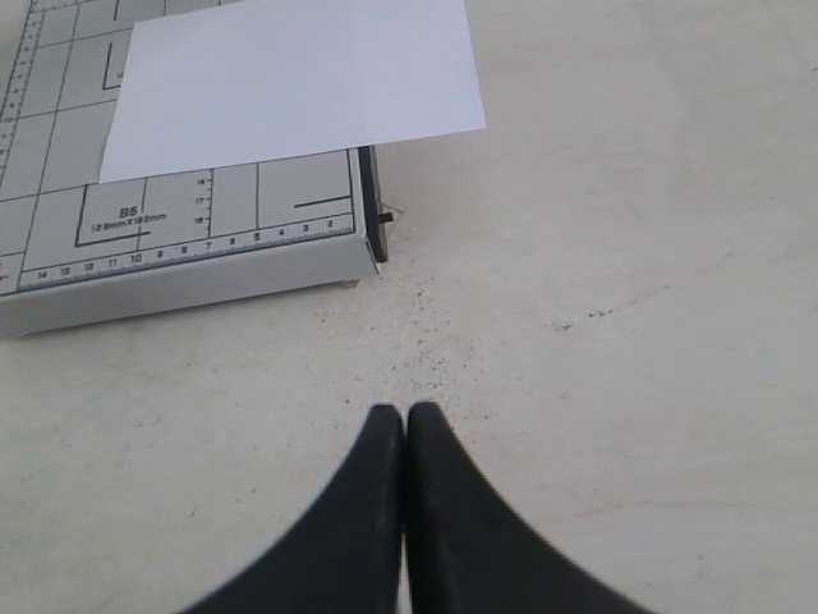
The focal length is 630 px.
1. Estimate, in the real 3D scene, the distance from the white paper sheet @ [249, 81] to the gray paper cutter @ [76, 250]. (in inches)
~4.2 in
